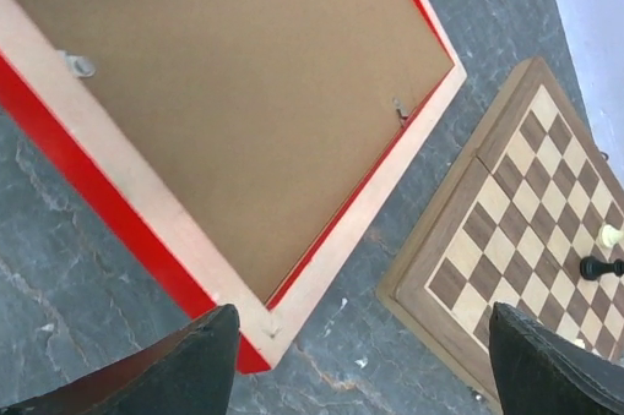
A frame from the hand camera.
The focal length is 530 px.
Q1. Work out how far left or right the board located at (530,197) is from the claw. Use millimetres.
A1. right by 149 millimetres

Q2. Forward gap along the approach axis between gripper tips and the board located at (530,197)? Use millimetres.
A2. approximately 260 millimetres

